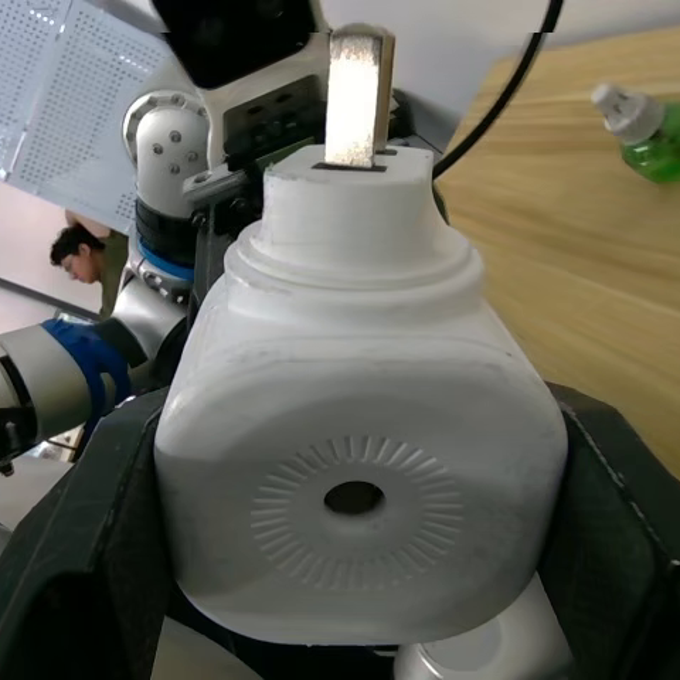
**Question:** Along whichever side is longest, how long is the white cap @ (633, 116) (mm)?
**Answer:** My estimate is 38 mm.

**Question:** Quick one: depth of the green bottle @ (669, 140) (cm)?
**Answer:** That's 33.2 cm.

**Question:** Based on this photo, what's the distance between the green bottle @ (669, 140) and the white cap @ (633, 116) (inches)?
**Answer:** The distance is about 1.0 in.

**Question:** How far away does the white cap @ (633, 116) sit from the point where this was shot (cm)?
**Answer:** Depth: 33.6 cm.

